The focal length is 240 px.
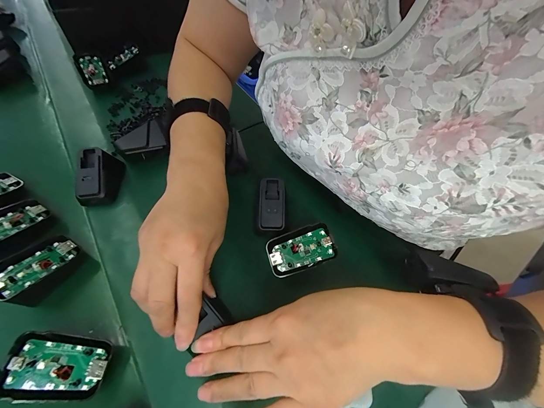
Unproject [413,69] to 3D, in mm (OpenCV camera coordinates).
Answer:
(83, -79, 143)

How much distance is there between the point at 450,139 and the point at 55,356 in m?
0.323

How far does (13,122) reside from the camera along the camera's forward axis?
507 millimetres

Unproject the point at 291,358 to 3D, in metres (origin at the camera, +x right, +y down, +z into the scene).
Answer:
(0.013, 0.098, 0.154)

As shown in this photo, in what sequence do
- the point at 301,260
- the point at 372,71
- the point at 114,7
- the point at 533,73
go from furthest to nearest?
the point at 114,7, the point at 301,260, the point at 372,71, the point at 533,73

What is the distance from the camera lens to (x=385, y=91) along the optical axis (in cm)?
16.5

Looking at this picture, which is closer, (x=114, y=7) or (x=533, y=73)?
(x=533, y=73)

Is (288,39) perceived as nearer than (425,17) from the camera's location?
No

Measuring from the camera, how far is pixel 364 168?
0.572ft

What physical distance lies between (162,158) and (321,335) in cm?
30.2

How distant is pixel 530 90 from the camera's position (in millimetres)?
121

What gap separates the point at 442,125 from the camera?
143mm

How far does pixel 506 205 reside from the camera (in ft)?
0.434

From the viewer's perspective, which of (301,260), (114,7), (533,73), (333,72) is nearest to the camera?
(533,73)

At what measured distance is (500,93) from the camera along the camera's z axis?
128 mm

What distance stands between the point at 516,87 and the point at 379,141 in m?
0.069

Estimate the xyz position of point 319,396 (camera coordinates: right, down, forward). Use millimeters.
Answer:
(29, 117, 148)

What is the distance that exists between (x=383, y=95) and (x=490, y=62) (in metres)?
0.057

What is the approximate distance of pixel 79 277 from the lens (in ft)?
0.860

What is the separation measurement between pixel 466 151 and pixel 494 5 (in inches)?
2.60

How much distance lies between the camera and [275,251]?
262 mm

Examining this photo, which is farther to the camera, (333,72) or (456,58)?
(333,72)

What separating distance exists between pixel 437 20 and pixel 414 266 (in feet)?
0.565
